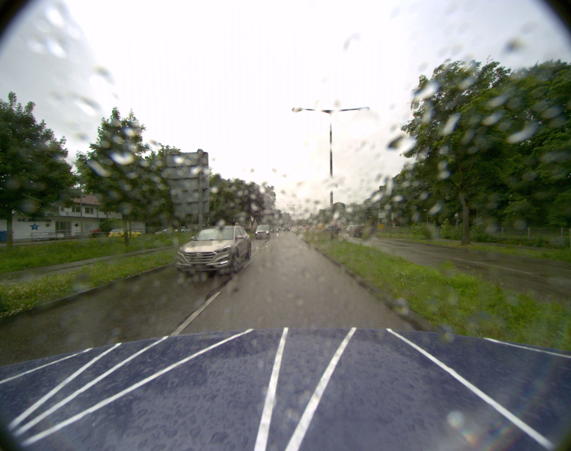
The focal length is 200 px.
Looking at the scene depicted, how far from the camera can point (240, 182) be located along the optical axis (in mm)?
52957

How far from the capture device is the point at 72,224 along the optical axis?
93.7ft

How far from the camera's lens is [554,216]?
21264 mm

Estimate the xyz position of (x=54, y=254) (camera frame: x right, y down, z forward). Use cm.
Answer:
(-1206, 136, 1040)

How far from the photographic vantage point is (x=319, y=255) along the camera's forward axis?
34.6 ft

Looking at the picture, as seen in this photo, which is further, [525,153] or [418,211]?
[418,211]

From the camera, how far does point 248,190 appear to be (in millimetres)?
50101

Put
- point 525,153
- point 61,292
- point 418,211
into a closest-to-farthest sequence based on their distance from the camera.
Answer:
point 61,292 < point 525,153 < point 418,211

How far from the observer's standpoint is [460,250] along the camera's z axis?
13287 mm

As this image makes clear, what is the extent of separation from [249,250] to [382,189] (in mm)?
65432

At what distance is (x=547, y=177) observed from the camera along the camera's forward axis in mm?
22874

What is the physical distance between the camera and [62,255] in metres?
9.56

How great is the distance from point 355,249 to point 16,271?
14.1m

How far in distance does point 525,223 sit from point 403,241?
802 inches

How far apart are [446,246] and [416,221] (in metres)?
35.3

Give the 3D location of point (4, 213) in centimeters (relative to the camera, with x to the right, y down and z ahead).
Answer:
(-1748, -88, 1241)

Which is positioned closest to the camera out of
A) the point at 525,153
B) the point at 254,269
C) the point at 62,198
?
the point at 254,269

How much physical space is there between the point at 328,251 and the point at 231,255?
5.40 metres

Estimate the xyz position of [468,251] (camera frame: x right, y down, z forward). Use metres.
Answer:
(11.50, 1.51, 12.65)

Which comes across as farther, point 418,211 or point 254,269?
point 418,211

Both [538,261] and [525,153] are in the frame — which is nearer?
[538,261]

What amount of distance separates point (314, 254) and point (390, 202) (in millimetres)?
52504

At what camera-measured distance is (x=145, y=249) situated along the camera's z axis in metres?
14.2
